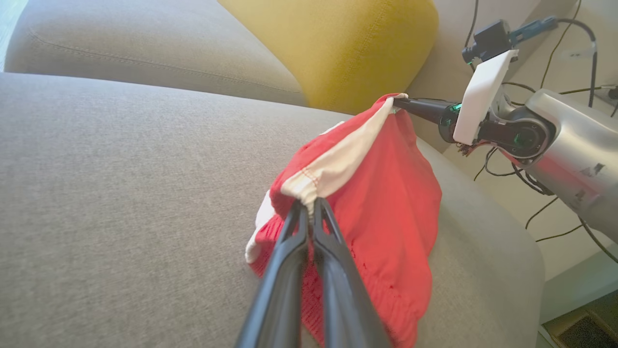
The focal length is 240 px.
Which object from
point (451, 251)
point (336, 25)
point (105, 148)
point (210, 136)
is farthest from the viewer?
point (336, 25)

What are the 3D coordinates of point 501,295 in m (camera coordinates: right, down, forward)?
(0.237, 0.137, 0.281)

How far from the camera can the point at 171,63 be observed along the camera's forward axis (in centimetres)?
42.7

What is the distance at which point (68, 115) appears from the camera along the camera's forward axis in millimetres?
179

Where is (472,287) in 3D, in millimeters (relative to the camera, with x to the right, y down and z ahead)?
(183, 116, 258)

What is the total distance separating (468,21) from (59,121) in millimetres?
914

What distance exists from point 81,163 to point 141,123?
0.07 m

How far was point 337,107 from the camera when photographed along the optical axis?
0.70 m

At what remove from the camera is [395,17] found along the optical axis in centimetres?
57.8

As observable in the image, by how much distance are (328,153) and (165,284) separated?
111mm

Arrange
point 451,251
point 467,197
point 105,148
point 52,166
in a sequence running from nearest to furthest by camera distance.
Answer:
point 52,166 → point 105,148 → point 451,251 → point 467,197

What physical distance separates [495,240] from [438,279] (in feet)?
0.75

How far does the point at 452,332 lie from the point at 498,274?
16.9 cm

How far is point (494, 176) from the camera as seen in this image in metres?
0.83

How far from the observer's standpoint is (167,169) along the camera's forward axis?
180 millimetres

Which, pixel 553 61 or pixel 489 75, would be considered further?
pixel 553 61

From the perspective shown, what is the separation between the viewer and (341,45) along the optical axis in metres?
0.62

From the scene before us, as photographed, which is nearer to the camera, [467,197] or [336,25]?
[467,197]

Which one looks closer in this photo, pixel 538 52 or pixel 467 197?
pixel 467 197

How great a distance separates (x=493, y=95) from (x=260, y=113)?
0.27m

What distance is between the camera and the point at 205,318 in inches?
4.78

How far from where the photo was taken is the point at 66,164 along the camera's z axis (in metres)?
0.15

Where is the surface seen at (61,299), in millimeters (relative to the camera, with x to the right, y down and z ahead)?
(-113, 53, 100)
